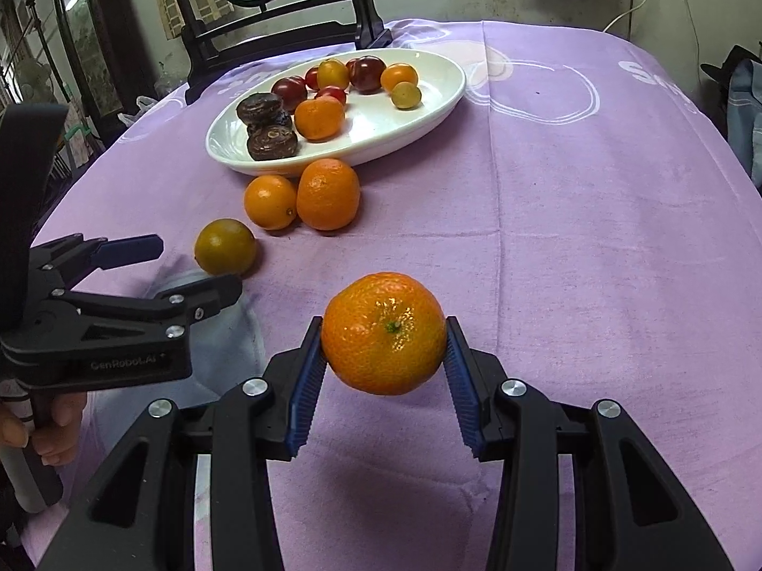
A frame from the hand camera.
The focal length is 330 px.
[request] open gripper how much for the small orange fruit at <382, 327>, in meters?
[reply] 0.040 meters
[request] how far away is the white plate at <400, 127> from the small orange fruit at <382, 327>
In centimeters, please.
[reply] 15.1 centimeters
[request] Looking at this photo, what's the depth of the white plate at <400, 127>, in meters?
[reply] 0.208 meters
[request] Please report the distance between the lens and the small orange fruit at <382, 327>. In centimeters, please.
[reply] 9.6 centimeters
